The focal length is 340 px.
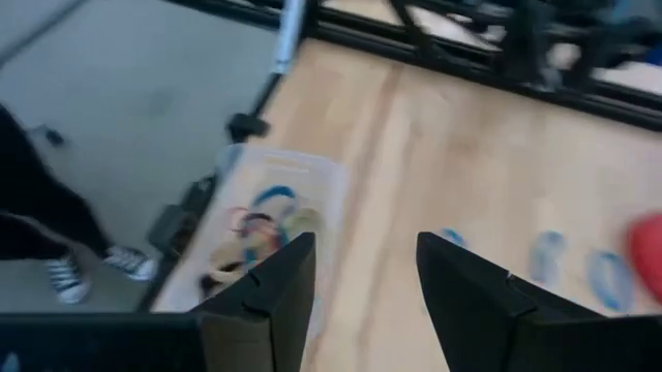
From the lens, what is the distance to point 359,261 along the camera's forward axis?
15.99 inches

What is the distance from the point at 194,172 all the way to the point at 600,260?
4.128 ft

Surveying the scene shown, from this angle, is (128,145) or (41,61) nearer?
(128,145)

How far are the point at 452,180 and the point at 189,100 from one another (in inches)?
52.96

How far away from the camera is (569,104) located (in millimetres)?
566

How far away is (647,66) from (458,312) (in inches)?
32.95

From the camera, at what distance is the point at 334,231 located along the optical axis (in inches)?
16.64

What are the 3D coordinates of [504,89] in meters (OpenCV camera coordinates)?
(0.299, -0.171, 0.578)

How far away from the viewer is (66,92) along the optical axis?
4.746ft

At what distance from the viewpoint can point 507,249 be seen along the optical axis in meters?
0.430

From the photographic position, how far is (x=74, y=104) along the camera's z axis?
1.419m

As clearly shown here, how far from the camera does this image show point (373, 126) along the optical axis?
1.689 feet

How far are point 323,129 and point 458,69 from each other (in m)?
0.271

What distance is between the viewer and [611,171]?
20.10 inches

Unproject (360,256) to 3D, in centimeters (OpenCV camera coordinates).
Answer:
(3.4, 8.5, 40.9)

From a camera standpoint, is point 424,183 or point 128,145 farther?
point 128,145

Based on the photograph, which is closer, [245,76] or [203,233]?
[203,233]
